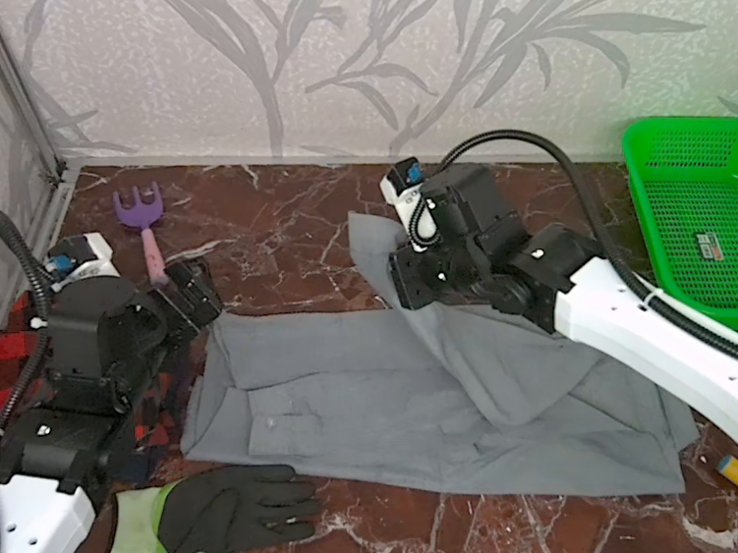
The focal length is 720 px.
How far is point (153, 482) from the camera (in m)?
0.901
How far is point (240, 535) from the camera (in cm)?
85.3
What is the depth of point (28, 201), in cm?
123.2
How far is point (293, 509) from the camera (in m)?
0.873
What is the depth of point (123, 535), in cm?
85.0
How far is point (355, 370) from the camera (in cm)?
98.1
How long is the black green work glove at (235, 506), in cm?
19.3
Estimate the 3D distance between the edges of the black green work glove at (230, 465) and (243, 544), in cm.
9.1
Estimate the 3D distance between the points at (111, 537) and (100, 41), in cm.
70.2
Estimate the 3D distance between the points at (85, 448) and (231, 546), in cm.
37.6
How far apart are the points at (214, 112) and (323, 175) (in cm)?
21.1
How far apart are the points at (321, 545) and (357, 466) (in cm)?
10.0
